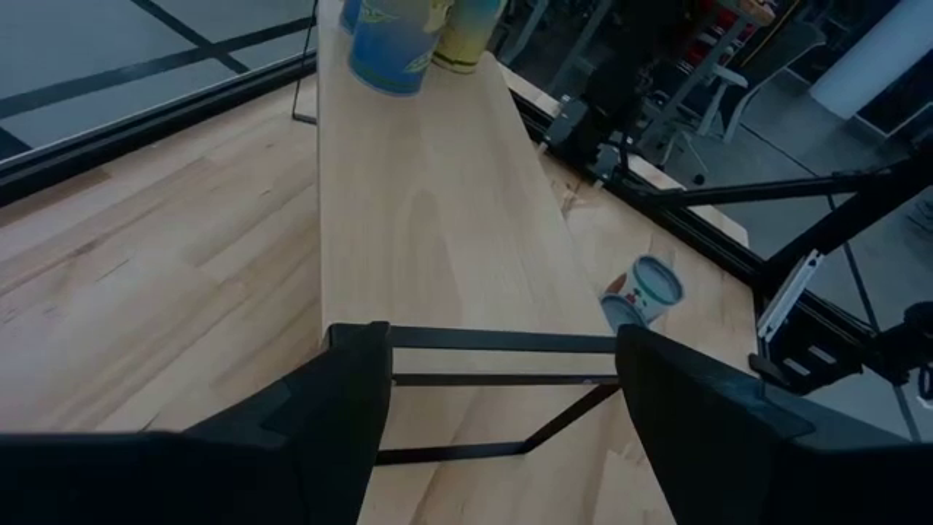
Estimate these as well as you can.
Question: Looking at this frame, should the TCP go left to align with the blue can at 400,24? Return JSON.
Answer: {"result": true}

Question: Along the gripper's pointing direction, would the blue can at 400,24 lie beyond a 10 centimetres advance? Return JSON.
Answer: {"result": true}

